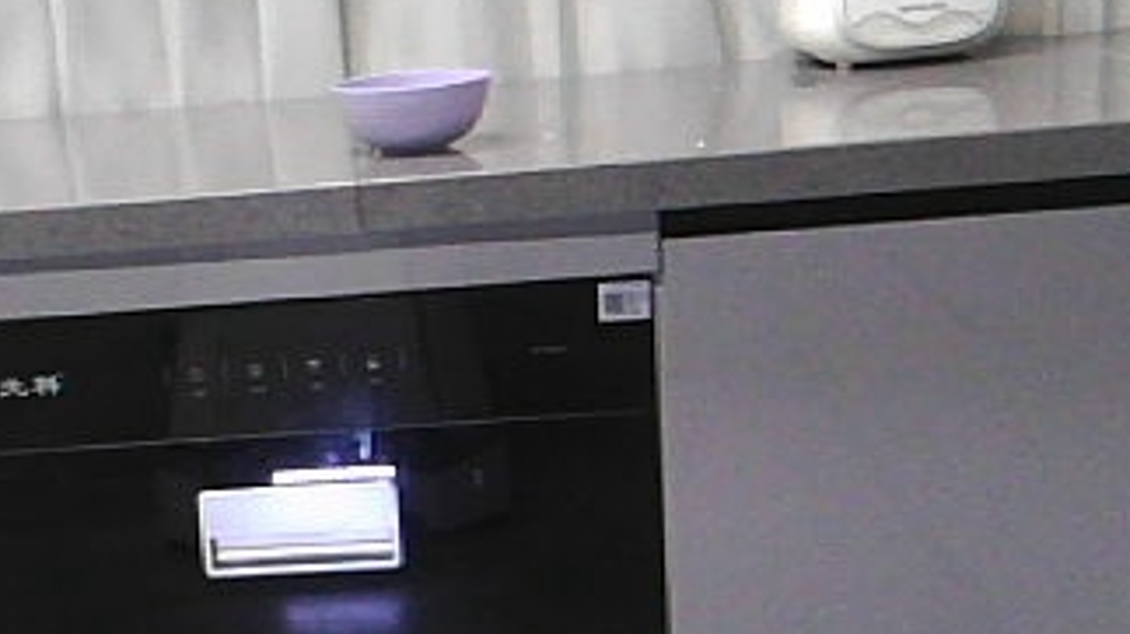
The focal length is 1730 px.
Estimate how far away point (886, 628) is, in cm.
139.5
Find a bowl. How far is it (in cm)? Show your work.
Pixel: (407, 113)
Edge pixels: (346, 116), (482, 106)
Apparent size = √((482 − 346)² + (116 − 106)²) = 136 px
Actual size ≈ 11.0 cm
Distance = focal length × actual size / apparent size = 1730 × 11.0 / 136 = 139.9 cm
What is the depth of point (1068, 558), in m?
1.36
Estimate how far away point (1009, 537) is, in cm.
136.3
